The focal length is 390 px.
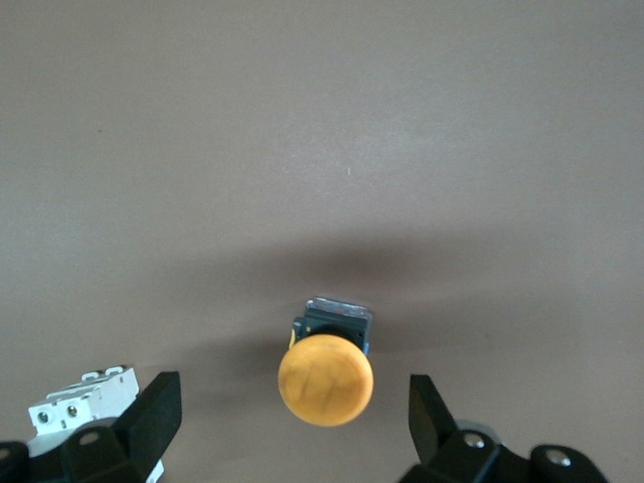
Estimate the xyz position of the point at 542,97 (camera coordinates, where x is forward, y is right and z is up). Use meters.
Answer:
(0.211, 0.119, 0.080)

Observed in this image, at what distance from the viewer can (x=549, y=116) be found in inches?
8.34

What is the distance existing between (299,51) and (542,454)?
21.5 centimetres

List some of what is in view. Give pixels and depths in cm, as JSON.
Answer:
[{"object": "yellow button", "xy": [326, 376], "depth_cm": 15.8}]

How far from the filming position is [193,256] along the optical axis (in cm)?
23.8

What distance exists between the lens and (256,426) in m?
0.247

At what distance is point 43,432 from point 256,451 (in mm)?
120

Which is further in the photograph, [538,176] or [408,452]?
[408,452]

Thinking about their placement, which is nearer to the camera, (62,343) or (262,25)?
(262,25)

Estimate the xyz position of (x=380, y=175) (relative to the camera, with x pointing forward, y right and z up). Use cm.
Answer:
(22.3, 3.2, 3.9)

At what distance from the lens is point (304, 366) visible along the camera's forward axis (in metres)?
0.158

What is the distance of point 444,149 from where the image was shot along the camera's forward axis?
219 millimetres

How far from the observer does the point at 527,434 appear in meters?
0.231

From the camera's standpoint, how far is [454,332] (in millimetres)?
229

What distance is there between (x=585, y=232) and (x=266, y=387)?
20.8 cm

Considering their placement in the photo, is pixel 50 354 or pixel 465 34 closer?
pixel 465 34

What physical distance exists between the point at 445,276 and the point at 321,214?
80 millimetres

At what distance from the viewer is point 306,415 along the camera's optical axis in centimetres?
16.0
